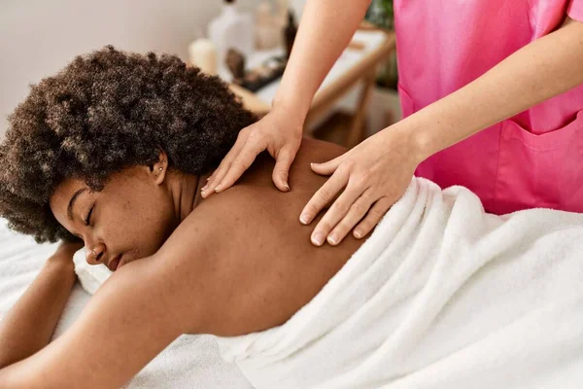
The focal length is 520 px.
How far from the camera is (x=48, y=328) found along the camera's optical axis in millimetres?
1045

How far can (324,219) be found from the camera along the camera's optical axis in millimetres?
875

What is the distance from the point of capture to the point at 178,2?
209 cm

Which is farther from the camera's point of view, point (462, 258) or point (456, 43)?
point (456, 43)

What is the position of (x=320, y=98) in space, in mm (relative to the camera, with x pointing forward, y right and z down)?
(1940, 107, -357)

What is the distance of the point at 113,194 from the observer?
3.04 ft

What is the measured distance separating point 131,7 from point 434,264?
154 centimetres

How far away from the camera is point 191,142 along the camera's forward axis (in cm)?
96

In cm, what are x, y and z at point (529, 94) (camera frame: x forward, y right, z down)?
(90, 41, -17)

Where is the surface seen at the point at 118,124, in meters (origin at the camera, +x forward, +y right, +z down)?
(0.90, -0.30, -0.12)

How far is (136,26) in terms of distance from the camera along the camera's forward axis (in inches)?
76.5

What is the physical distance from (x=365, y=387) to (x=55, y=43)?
1.45m

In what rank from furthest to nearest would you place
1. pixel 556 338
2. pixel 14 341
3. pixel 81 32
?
1. pixel 81 32
2. pixel 14 341
3. pixel 556 338

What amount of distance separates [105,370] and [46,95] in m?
0.49

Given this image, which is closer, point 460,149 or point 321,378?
point 321,378

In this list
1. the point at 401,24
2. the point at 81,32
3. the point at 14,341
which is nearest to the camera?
the point at 14,341

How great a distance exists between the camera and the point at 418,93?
48.7 inches

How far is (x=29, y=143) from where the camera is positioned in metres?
0.91

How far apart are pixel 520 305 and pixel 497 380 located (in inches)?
4.9

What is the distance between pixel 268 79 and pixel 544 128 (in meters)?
1.22

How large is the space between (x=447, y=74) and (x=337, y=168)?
1.31 feet

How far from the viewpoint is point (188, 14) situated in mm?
2150
